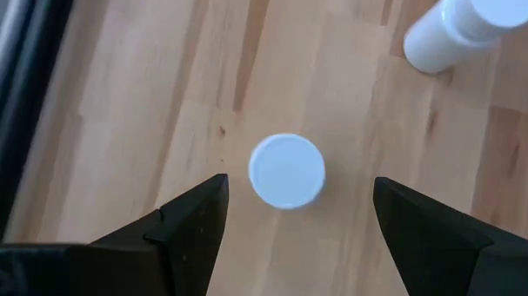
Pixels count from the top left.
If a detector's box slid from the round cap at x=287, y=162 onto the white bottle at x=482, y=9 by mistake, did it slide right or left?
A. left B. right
B. right
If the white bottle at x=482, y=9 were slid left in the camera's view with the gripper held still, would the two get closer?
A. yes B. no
A. yes
